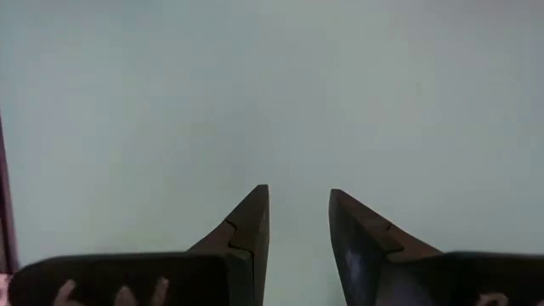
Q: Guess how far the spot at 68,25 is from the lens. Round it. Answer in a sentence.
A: Measured from the camera, the spot at 68,25 is 8 inches away.
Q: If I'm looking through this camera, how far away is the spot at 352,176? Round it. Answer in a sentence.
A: The camera is separated from the spot at 352,176 by 8 inches.
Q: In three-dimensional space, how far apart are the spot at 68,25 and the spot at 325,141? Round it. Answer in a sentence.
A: The spot at 325,141 lies at a distance from the spot at 68,25 of about 9 inches.
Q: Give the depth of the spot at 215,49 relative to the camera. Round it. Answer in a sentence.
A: The image puts the spot at 215,49 at a depth of 8 inches.
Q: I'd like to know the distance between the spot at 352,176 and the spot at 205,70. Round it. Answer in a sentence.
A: The straight-line distance between the spot at 352,176 and the spot at 205,70 is 6 inches.
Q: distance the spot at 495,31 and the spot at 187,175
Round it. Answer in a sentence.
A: Going straight from the spot at 495,31 to the spot at 187,175 covers 10 inches.
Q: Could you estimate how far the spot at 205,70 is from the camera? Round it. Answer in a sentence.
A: From the lens, the spot at 205,70 is about 8 inches away.
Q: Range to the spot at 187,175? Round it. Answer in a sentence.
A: In camera coordinates, the spot at 187,175 has a depth of 9 inches.
